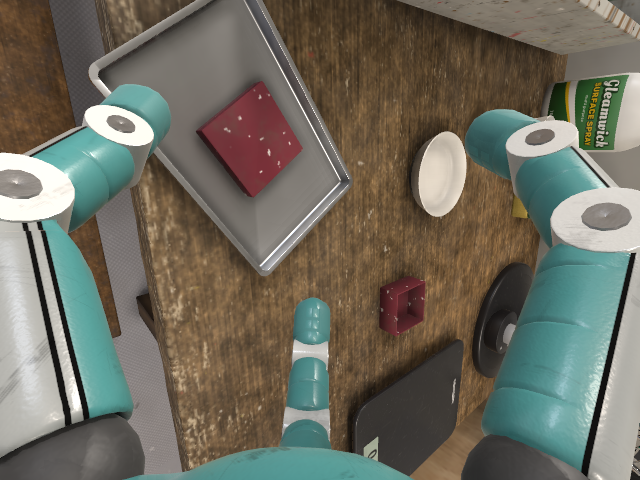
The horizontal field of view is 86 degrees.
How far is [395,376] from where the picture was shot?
1.417 ft

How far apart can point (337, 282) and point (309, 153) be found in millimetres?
125

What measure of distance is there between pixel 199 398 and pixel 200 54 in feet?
0.79

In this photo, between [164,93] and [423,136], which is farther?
[423,136]

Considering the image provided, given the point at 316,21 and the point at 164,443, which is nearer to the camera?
the point at 316,21

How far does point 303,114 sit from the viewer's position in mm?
270

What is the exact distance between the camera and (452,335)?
50.8 cm

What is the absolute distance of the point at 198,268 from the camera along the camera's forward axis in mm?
242

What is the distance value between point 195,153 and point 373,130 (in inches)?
6.69

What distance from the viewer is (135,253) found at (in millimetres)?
877

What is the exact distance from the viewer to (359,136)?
31.3 centimetres

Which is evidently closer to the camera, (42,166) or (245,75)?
(42,166)

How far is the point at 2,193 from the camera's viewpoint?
6.0cm

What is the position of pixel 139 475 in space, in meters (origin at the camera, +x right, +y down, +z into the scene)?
(-0.024, 0.031, 0.045)

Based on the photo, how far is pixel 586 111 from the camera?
496 millimetres

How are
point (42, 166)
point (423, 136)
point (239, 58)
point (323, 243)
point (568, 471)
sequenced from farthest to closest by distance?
point (423, 136) → point (323, 243) → point (239, 58) → point (42, 166) → point (568, 471)

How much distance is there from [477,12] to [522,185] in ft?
1.04

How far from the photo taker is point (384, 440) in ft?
1.35

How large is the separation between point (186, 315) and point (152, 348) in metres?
0.84

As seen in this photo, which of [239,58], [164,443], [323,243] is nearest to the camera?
[239,58]

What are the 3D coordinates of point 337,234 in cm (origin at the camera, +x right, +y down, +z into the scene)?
(1.6, -0.5, 32.0)

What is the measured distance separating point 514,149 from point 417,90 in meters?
0.29

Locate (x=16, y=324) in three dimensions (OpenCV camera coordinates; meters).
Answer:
(-0.043, 0.012, 0.049)
